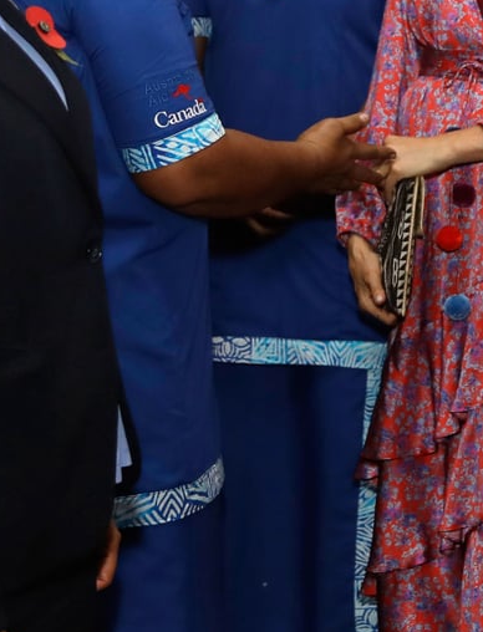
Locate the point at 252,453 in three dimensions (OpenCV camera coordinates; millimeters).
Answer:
(21, 274, 3295)

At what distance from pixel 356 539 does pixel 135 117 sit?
138cm

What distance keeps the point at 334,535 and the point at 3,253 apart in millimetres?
1906

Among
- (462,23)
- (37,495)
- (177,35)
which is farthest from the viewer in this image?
(462,23)

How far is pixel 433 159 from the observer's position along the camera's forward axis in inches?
105

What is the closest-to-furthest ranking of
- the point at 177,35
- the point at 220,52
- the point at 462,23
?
the point at 177,35
the point at 462,23
the point at 220,52

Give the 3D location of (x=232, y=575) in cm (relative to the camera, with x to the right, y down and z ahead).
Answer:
(-2, 53, 336)

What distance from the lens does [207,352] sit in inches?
94.3

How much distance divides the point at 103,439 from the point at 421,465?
1353mm

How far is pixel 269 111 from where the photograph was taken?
123 inches

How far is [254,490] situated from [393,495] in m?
0.48

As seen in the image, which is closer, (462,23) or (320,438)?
(462,23)

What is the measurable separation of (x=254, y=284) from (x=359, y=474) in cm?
44

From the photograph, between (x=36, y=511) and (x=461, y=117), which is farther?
(x=461, y=117)

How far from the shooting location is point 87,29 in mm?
2127

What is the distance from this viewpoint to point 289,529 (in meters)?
3.32

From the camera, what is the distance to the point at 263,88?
3.13 metres

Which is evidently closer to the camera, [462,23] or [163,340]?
[163,340]

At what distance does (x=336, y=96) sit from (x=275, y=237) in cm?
30

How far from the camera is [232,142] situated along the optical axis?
85.9 inches

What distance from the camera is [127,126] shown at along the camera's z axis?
2.14 m

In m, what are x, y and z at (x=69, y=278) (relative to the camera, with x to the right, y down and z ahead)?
(-0.16, -0.04, 1.56)

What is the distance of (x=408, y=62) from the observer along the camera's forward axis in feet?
9.46
